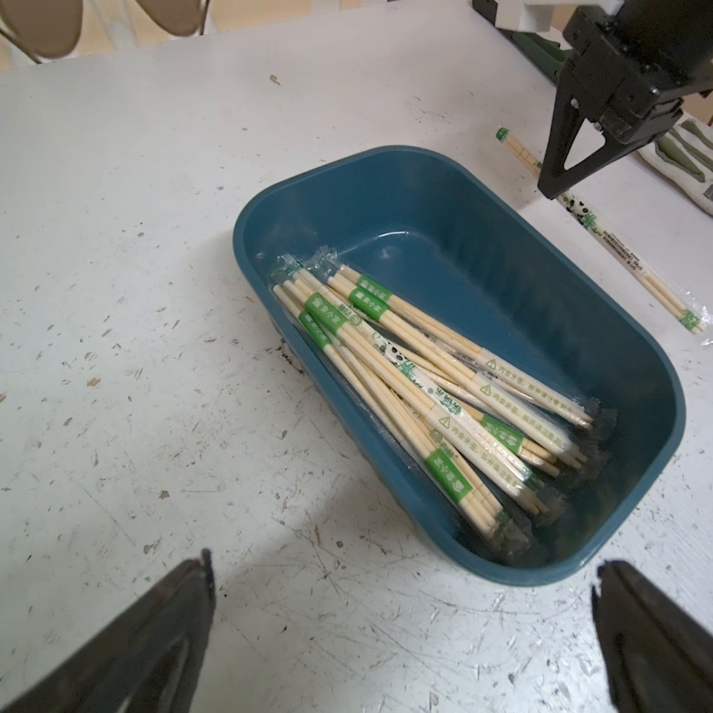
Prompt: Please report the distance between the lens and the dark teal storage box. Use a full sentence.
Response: From the viewpoint of this photo, the dark teal storage box is 329 mm away.

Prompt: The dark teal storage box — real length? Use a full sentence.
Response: The object referred to as the dark teal storage box is roughly 262 mm long.

